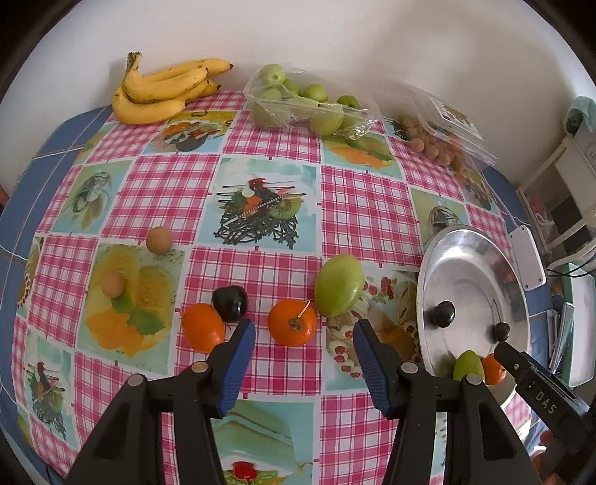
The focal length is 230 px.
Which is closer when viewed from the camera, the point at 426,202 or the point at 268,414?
the point at 268,414

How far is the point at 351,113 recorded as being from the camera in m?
0.246

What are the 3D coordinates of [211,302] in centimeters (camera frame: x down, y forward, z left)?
(3.4, 18.2, 7.7)

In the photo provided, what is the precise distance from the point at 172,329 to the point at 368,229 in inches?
8.57

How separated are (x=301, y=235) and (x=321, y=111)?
0.537ft

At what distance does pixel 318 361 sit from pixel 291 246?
10.7 cm

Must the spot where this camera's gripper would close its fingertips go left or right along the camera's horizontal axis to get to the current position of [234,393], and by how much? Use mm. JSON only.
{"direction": "left", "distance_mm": 25}

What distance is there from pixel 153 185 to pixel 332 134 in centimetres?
24.5

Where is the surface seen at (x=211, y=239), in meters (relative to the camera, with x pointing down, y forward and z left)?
(-0.022, 0.205, 0.086)

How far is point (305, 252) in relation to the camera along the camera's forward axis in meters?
0.215

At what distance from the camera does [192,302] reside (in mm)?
179

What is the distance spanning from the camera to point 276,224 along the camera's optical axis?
0.730ft

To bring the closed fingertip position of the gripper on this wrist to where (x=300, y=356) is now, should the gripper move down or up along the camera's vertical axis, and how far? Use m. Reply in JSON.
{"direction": "down", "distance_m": 0.042}

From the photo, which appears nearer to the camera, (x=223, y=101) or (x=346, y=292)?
(x=346, y=292)

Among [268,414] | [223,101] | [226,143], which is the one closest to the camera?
[268,414]

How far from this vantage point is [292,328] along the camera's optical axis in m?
0.157

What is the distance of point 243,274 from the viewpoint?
197 millimetres

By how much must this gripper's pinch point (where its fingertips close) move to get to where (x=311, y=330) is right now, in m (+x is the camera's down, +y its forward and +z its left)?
(0.016, 0.033, -0.008)

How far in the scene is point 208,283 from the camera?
7.40 inches

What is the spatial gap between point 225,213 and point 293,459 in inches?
9.37

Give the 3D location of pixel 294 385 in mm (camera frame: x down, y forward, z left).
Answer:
(99, 167, 6)

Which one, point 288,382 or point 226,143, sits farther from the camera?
point 226,143

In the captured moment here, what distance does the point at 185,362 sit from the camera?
0.158m

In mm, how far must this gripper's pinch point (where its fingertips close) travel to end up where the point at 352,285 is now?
60

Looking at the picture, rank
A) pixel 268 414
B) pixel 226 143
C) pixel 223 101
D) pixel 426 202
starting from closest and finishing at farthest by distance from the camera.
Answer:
pixel 268 414
pixel 226 143
pixel 426 202
pixel 223 101

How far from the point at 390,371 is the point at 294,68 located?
1.325 ft

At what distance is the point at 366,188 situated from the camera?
0.262 m
